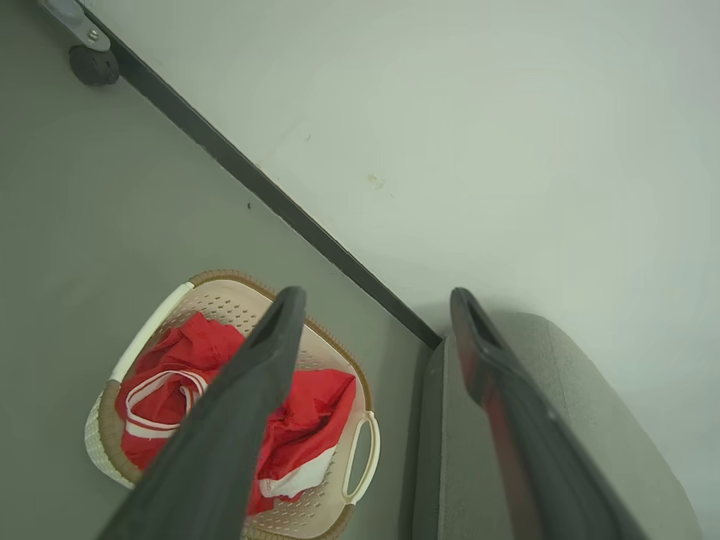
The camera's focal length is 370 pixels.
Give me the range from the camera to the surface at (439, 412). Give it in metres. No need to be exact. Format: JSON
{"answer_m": 0.69}
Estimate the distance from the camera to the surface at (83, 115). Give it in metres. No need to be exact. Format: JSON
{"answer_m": 0.54}
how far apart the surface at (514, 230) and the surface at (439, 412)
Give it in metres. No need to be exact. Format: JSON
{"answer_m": 0.37}
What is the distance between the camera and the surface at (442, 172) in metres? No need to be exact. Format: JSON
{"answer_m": 0.62}
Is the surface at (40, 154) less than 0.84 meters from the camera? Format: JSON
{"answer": true}
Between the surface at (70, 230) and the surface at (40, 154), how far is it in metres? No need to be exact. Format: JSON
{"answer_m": 0.11}
